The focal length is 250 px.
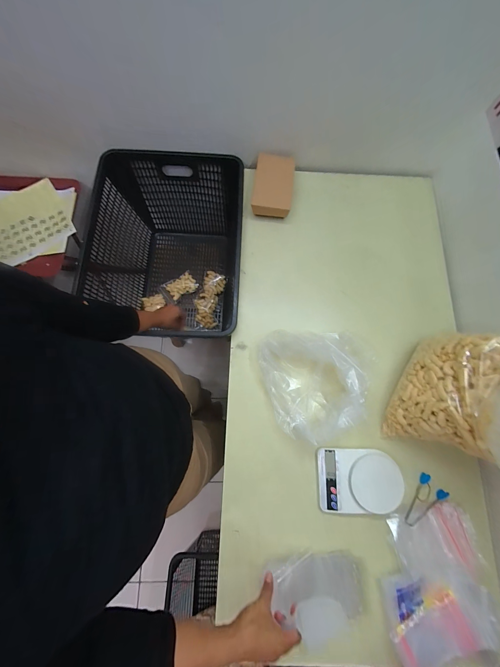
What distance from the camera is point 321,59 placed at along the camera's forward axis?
0.529 meters

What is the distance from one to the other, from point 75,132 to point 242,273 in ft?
2.180

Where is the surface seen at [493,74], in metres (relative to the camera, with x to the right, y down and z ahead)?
(0.545, -0.579, 0.564)

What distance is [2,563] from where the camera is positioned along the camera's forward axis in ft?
0.535

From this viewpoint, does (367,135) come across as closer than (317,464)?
No

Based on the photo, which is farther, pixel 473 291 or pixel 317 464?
pixel 473 291

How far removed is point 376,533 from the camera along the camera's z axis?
549 mm

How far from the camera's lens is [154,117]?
66.9 cm

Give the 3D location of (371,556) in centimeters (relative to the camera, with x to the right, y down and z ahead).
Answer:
(25.9, 47.6, 53.7)

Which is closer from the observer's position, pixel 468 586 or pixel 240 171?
pixel 468 586

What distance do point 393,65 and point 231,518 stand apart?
1069 mm

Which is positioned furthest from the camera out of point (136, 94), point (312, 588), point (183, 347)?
point (183, 347)

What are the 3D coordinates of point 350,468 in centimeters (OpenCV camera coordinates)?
(22.6, 30.4, 56.8)

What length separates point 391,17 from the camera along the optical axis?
1.583ft

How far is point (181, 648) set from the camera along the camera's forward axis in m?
0.350

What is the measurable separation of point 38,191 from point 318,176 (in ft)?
3.018

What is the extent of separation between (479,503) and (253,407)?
532 mm

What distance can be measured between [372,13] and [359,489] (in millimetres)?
953

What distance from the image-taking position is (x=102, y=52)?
535 millimetres

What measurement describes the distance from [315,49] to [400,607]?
1117mm

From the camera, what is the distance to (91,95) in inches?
25.85

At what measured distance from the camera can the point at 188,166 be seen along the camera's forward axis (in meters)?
0.796

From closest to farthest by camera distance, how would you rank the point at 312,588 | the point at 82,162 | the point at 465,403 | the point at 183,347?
the point at 465,403 → the point at 312,588 → the point at 82,162 → the point at 183,347
